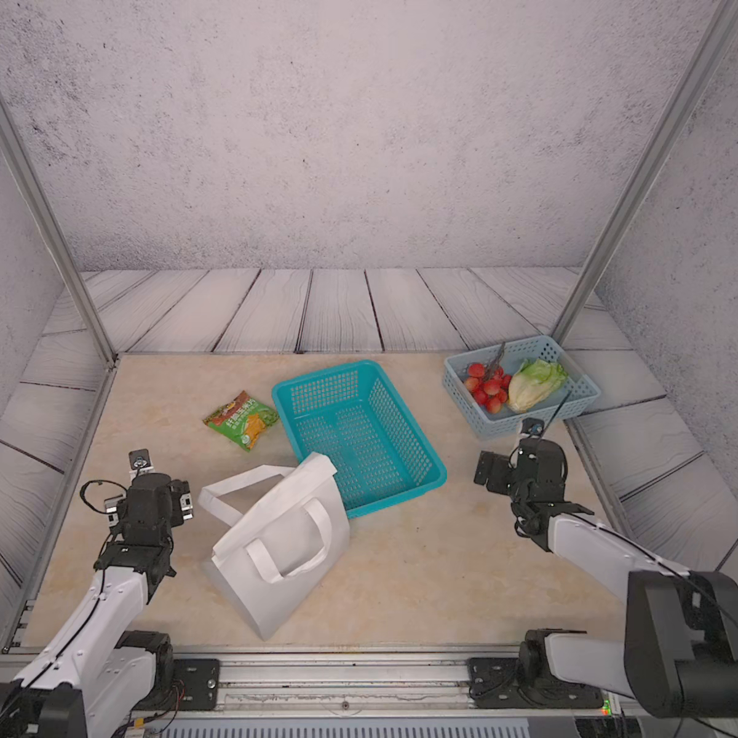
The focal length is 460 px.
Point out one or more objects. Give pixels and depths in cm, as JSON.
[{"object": "white insulated delivery bag", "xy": [298, 524], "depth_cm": 71.3}, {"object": "green lettuce head", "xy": [536, 380], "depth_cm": 108.7}, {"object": "teal plastic basket", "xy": [350, 417], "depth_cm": 111.0}, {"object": "red cherry tomatoes bunch", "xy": [489, 387], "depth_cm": 109.4}, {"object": "green corn chips packet", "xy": [244, 420], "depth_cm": 104.7}]
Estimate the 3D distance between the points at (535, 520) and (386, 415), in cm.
42.7
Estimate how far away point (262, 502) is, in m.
0.687
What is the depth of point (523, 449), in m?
0.728
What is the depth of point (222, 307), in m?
1.164
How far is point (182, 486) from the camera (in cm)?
84.5
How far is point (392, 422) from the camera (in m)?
1.024
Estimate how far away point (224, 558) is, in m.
0.658
